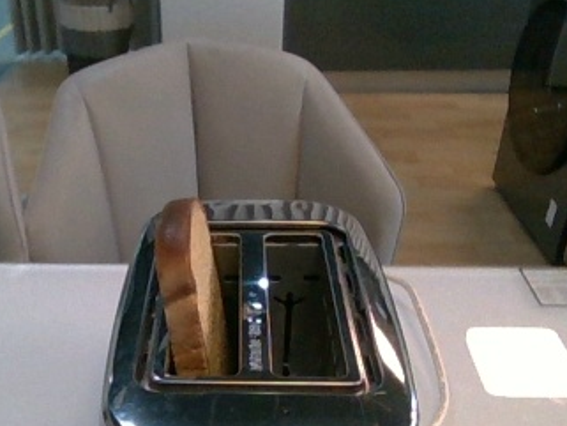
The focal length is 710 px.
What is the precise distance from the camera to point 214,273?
0.407m

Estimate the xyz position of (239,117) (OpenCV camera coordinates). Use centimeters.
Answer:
(-6.2, -12.8, 97.5)

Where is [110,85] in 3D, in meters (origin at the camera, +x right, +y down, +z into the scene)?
(-0.227, -0.166, 0.923)

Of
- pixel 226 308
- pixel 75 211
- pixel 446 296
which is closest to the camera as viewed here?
pixel 226 308

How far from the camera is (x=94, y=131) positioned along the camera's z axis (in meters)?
0.906

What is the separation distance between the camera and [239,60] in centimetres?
98.5

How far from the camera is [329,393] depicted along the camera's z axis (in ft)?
1.077

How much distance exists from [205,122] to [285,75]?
126 mm

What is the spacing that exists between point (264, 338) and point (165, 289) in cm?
5.8

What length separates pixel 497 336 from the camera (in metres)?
0.701

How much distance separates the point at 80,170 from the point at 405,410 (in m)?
0.650

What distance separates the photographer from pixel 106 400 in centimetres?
32.0

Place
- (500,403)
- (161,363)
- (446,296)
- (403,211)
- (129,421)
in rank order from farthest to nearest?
(403,211) → (446,296) → (500,403) → (161,363) → (129,421)

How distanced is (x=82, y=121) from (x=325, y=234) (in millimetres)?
527

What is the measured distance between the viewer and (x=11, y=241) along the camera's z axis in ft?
2.643

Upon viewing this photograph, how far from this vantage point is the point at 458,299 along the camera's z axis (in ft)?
2.475

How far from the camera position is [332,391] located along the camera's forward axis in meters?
0.329

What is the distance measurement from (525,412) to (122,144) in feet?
1.909

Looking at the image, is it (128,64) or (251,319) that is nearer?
(251,319)

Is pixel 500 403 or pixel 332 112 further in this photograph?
pixel 332 112

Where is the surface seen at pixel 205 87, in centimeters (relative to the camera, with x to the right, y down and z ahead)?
(-10.6, -16.8, 96.9)

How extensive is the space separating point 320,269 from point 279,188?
54.2cm

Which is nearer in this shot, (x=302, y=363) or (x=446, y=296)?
(x=302, y=363)
